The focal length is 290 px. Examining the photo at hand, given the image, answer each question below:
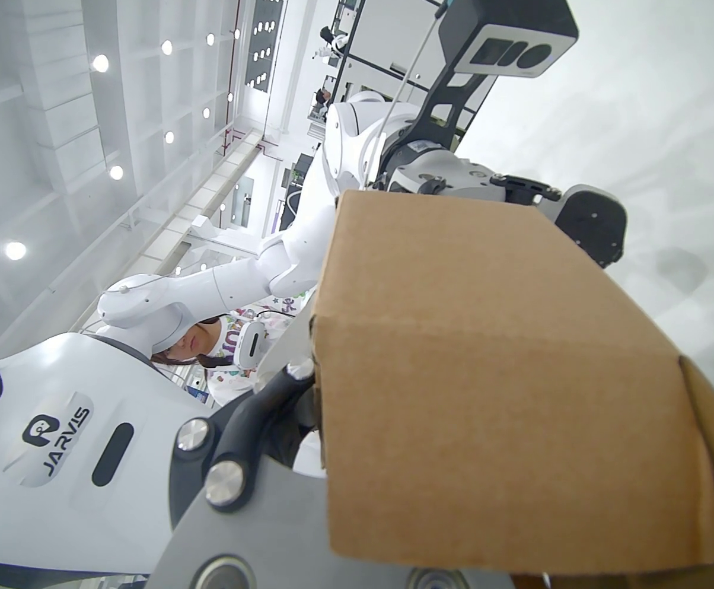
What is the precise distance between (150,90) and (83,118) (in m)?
1.113

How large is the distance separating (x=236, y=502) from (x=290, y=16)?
7.022 meters

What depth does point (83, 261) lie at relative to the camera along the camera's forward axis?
153.97 inches

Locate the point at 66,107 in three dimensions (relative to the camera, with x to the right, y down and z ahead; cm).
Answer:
(-403.1, -259.4, 332.2)

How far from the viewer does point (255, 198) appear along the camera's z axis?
5909mm

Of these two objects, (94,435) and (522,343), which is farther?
(94,435)

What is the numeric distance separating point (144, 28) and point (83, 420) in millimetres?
6027

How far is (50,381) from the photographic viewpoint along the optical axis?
0.986 ft

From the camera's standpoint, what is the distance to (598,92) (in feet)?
0.843

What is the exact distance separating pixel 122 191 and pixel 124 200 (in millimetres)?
147

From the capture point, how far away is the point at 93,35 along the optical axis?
325.3 centimetres

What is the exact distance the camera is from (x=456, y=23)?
0.440 ft

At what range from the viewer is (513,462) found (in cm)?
5.1

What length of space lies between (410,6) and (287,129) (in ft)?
17.707

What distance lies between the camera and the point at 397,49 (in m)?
1.252

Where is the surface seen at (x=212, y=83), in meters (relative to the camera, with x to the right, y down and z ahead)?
(-2.908, -4.230, 5.209)

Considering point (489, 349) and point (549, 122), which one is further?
point (549, 122)

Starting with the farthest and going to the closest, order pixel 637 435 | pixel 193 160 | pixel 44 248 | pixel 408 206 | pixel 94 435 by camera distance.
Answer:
1. pixel 193 160
2. pixel 44 248
3. pixel 94 435
4. pixel 408 206
5. pixel 637 435

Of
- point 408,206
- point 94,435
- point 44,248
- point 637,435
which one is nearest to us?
point 637,435

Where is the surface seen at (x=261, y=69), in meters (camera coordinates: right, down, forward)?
(-1.999, -4.721, 5.503)

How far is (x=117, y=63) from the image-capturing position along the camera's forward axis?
3476 mm

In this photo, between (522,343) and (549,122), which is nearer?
(522,343)

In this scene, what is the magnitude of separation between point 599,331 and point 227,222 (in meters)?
6.673
